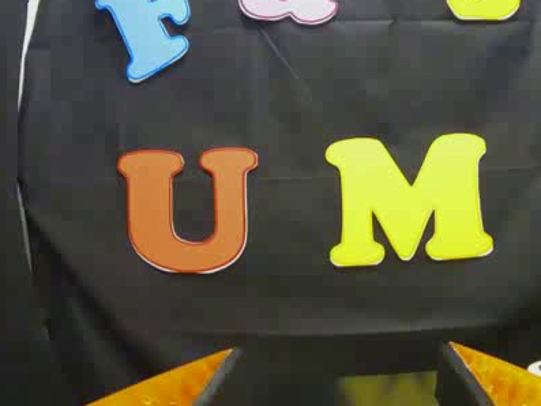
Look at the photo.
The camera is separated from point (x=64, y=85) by 924 mm.
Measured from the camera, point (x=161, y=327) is 889 mm away.
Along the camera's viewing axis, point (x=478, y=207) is 803 mm out.
